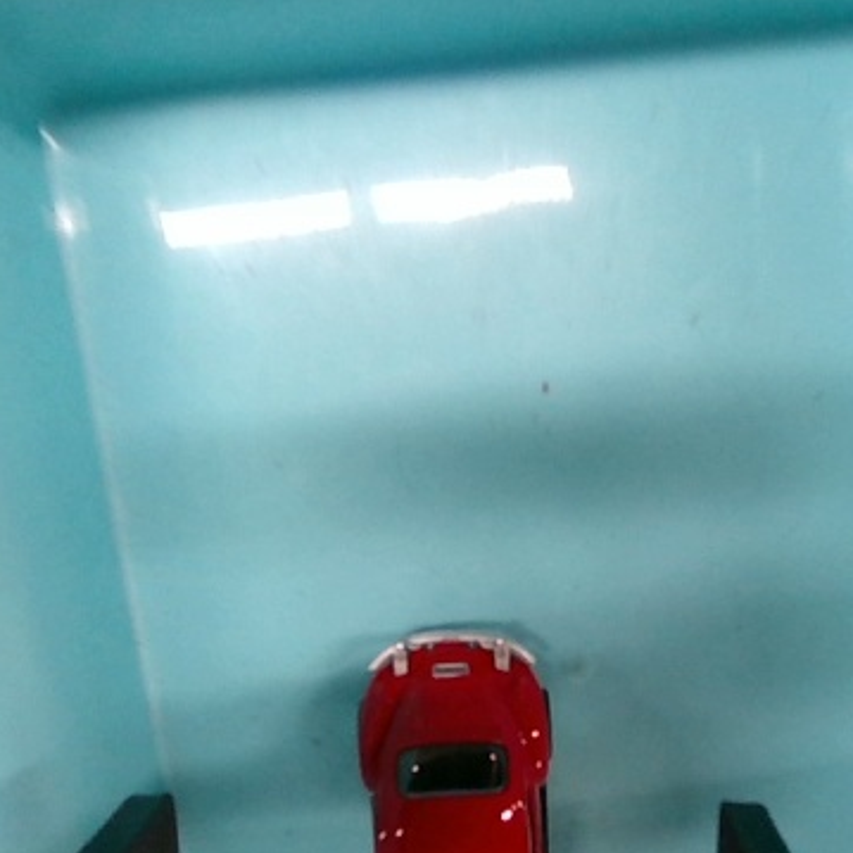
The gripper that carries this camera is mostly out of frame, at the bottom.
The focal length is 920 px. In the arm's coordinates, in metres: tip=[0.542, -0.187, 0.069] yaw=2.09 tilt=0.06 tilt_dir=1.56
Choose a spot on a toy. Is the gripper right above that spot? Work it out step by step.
Toy: at (455, 725)
Spot straight below the gripper: (456, 782)
Gap right in the image ≈ -0.001 m
Gap up in the image ≈ 0.009 m
Image right, in the arm's axes = (cos(yaw), sin(yaw)) = (cos(2.09), sin(2.09)) = (-0.496, 0.868)
Image up, in the arm's axes = (-sin(yaw), cos(yaw)) = (-0.868, -0.496)
Move = gap right × image right + gap up × image up = -0.001 × (-0.496, 0.868) + 0.009 × (-0.868, -0.496) = (-0.007, -0.005) m
Goal = tip + move = (0.542, -0.187) + (-0.007, -0.005) = (0.535, -0.192) m
Length of the move = √((-0.007)² + (-0.005)²) = 0.009 m
Lined up (within 0.02 m)? 0.009 < 0.02, so yes
